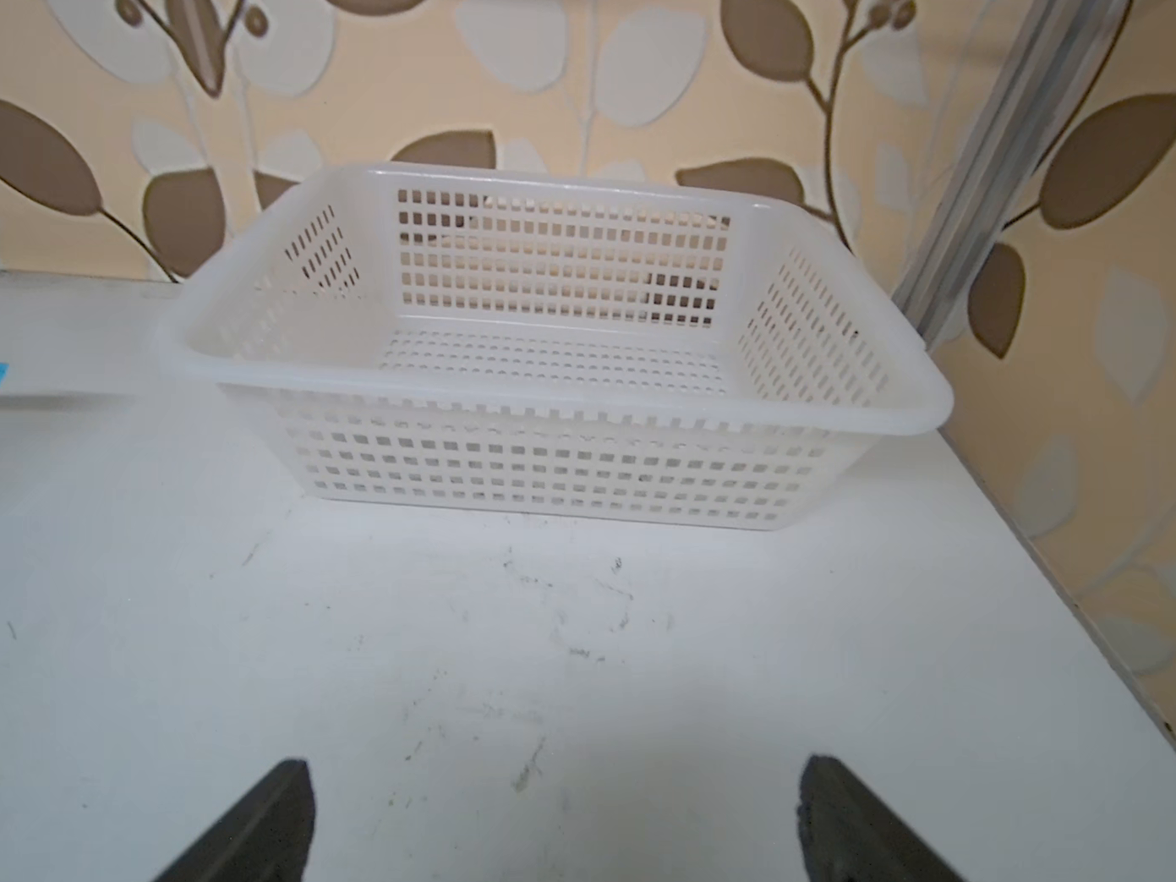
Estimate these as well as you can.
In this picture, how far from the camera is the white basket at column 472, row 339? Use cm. roughly 45.3 centimetres
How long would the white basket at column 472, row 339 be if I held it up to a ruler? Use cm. roughly 34.3 centimetres
